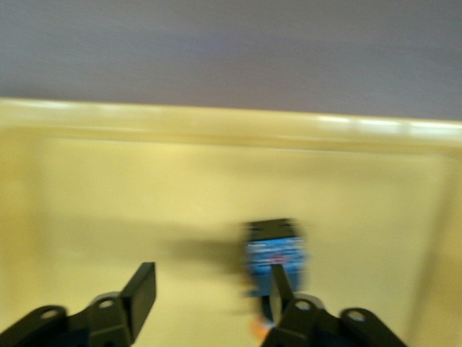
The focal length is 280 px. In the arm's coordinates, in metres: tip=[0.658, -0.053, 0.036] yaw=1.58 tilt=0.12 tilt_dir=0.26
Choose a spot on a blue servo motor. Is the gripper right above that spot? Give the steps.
Blue servo motor: pixel (273, 253)
Where the gripper would land: (215, 248)
Gap right in the image ~ 0.036 m
Gap up in the image ~ 0.011 m
Image right, in the arm's axes = (cos(yaw), sin(yaw)) = (cos(1.58), sin(1.58)) = (-0.009, 1.000)
Image up, in the arm's axes = (-sin(yaw), cos(yaw)) = (-1.000, -0.009)
Move = gap right * image right + gap up * image up = 0.036 * (-0.009, 1.000) + 0.011 * (-1.000, -0.009) = (-0.011, 0.036) m
Target = tip + move = (0.658, -0.053) + (-0.011, 0.036) = (0.647, -0.017) m
Distance to move = sqrt((-0.011)**2 + 0.036**2) = 0.038 m
Lined up (within 0.02 m)? 0.038 >= 0.02, so no
